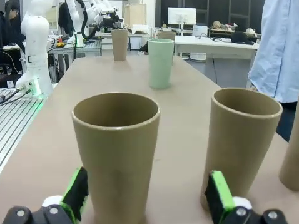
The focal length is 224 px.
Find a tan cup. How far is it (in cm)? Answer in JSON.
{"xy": [114, 159], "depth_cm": 19.2}
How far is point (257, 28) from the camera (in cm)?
610.3
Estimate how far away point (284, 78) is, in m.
0.653
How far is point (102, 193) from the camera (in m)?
0.218
